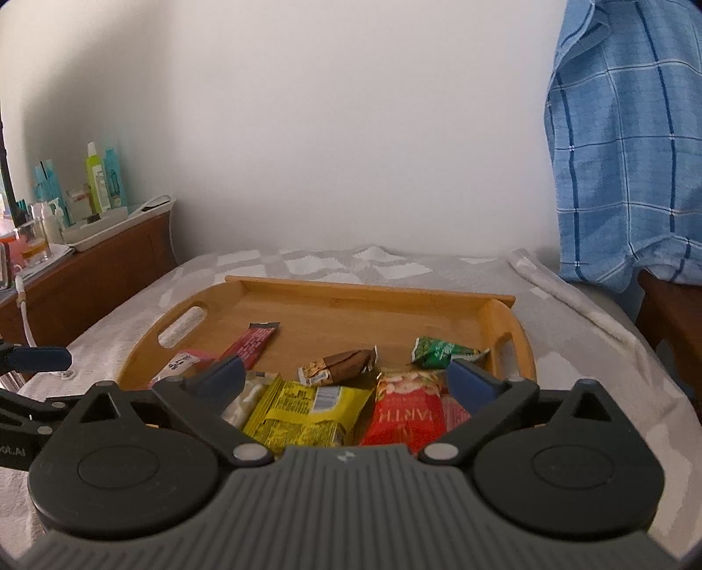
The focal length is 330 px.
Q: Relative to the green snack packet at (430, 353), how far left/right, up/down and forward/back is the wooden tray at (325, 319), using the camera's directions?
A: left 93mm, then up 16mm, then forward 103mm
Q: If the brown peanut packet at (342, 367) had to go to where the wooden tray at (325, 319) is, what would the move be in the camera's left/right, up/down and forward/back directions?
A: left 21mm, then up 24mm, then forward 114mm
